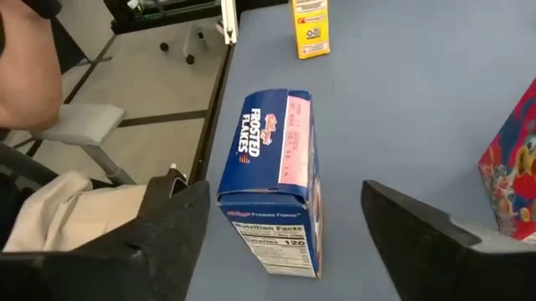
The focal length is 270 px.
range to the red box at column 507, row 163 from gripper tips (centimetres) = 17.9
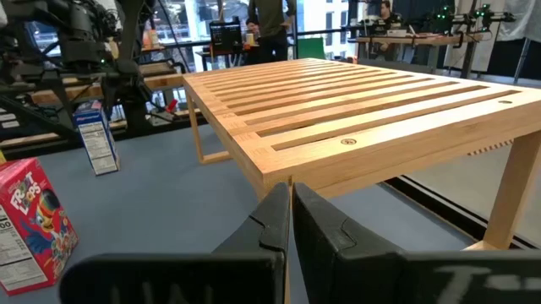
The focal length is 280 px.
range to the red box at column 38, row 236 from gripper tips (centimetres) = 31.4
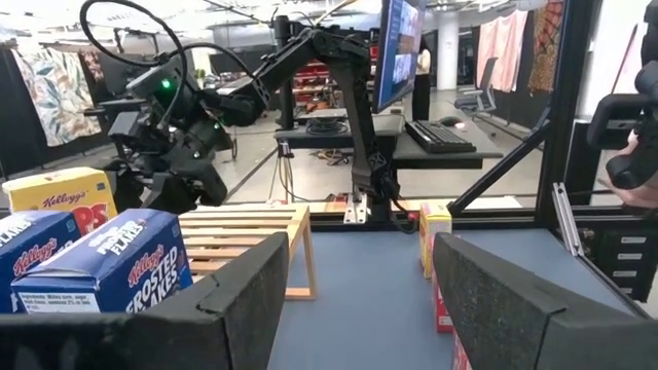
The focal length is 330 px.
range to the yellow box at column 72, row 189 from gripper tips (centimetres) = 32.0
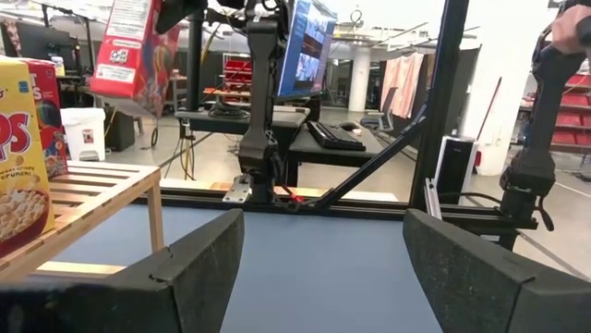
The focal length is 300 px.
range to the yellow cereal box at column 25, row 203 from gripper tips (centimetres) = 21.9
